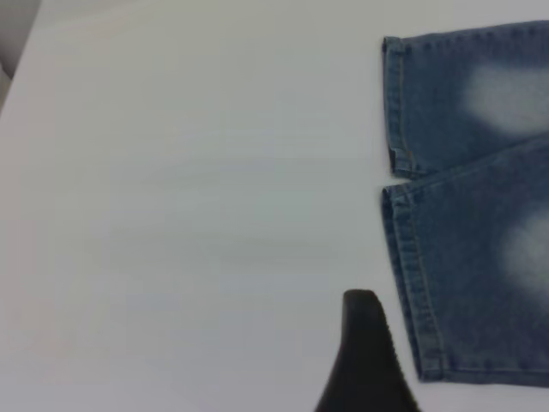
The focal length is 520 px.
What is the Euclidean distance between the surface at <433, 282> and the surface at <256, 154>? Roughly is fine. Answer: 22 cm
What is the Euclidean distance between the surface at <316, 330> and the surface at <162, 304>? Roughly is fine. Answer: 14 cm
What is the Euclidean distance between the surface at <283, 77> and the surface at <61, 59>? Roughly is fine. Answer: 27 cm
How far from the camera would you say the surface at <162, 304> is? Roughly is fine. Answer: 48 cm
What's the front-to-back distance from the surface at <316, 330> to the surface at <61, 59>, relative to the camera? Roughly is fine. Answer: 17 cm
